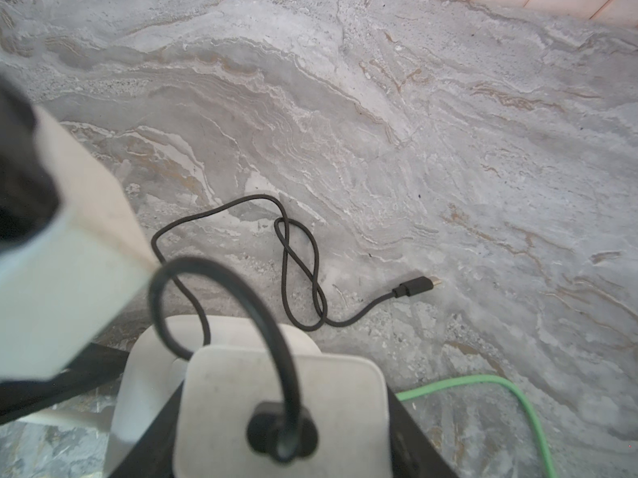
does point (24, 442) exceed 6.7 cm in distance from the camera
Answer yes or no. yes
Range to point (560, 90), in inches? 10.4 in
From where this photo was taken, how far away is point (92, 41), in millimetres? 187 mm
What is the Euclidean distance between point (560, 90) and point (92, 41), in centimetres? 38.6 cm
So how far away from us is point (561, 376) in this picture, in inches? 7.6 in
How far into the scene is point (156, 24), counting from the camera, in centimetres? 20.3 cm
